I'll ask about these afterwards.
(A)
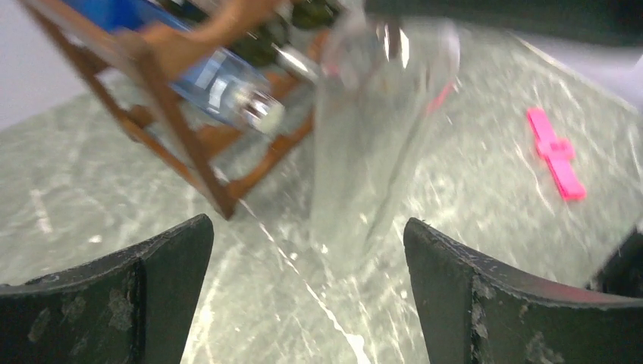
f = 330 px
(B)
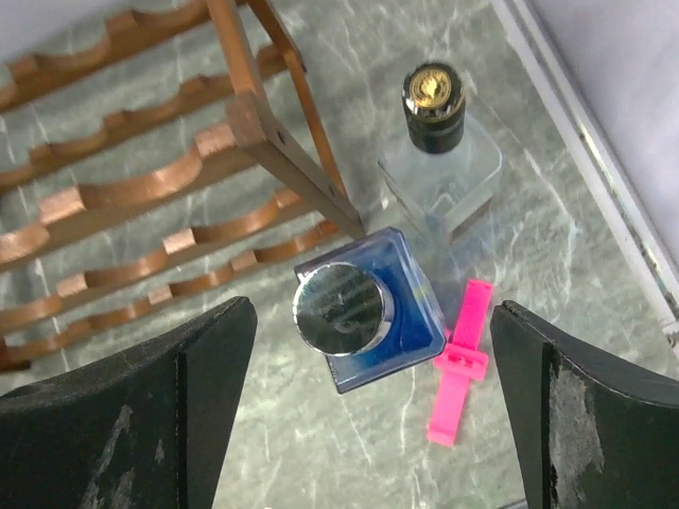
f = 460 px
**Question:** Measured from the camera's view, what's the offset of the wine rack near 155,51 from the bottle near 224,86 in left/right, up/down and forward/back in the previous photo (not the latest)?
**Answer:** left by 26 millimetres, up by 3 millimetres and back by 73 millimetres

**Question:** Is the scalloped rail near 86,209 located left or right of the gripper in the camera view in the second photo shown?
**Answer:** left

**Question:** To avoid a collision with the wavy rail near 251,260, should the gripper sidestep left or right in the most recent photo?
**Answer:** right

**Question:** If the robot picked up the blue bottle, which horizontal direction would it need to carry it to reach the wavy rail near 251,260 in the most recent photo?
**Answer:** left

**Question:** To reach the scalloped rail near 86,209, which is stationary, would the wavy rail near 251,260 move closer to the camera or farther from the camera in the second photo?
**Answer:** closer

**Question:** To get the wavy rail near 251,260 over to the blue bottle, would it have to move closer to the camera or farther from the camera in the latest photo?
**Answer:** closer

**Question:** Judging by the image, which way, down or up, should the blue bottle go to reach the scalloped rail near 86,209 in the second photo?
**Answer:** up

